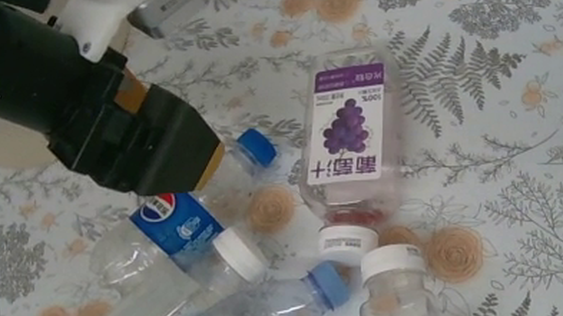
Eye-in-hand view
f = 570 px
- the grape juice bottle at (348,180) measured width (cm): 6.8
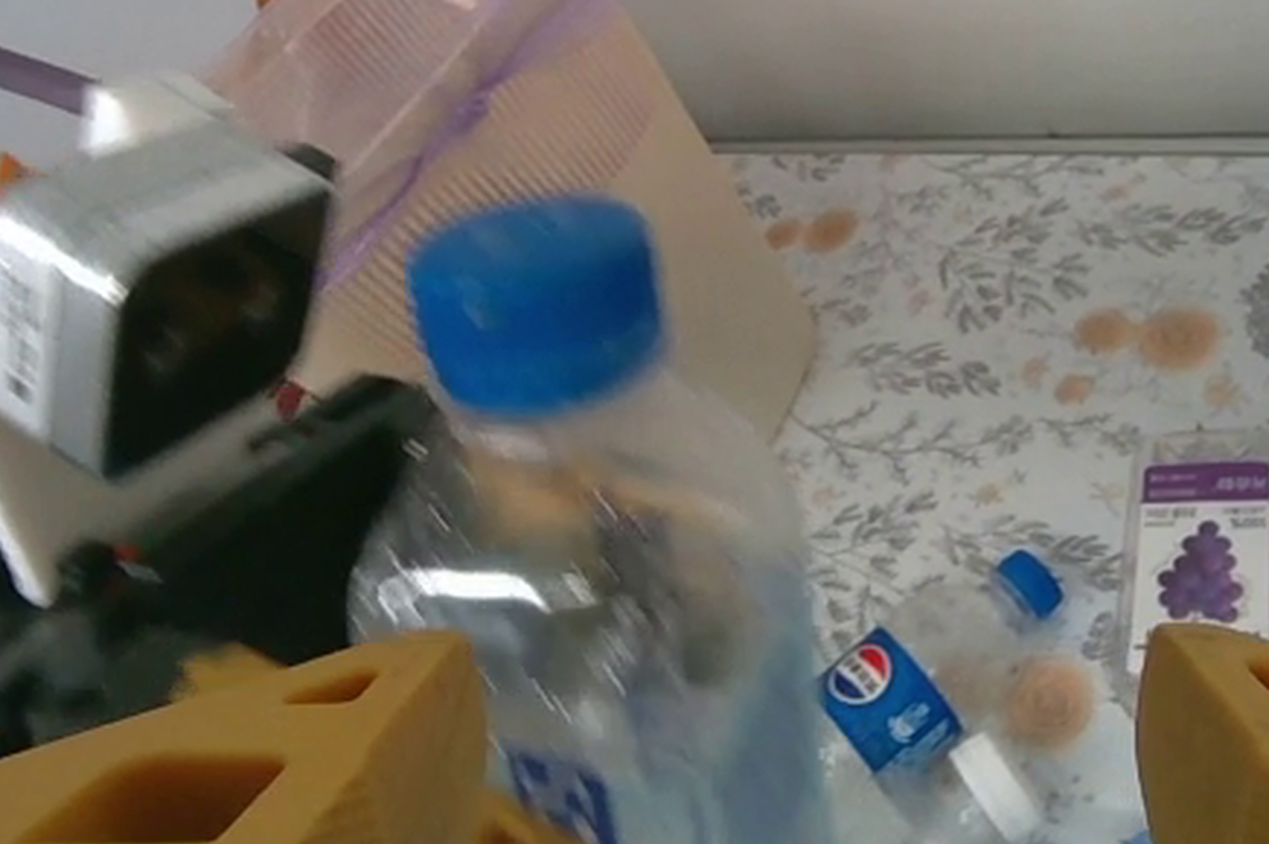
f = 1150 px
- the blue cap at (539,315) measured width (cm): 3.1
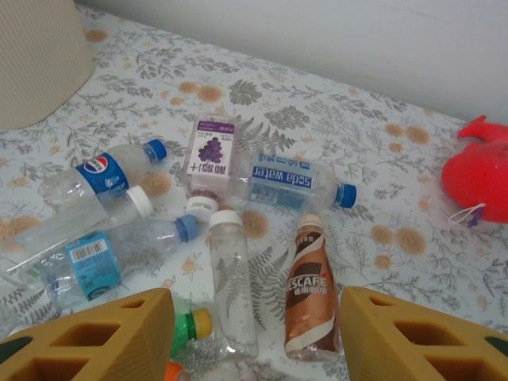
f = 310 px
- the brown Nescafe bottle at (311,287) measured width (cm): 5.2
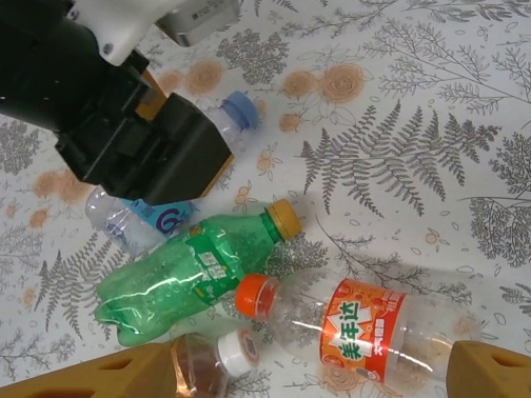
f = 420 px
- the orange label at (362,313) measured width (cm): 4.0
